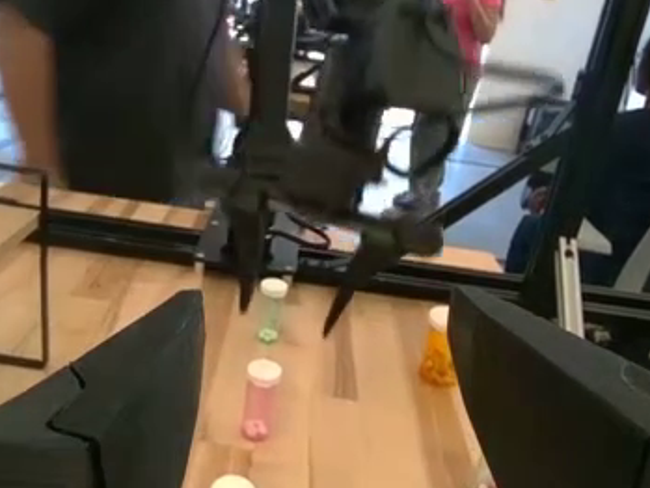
To narrow the gap to the small pink bottle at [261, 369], which vertical direction should the gripper move in the picture? Answer: Down.
Could you check whether the gripper is right or left of the small pink bottle in this image? Answer: Right.
